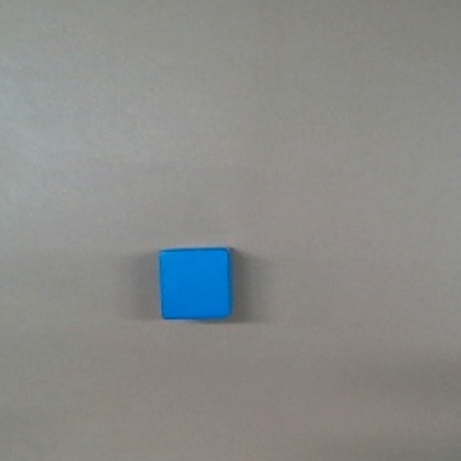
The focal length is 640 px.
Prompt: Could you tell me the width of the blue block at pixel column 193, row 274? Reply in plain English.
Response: The blue block at pixel column 193, row 274 is approximately 5.2cm in width.

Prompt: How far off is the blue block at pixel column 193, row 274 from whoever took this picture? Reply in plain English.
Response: Measured from the camera, the blue block at pixel column 193, row 274 is 45.5cm away.

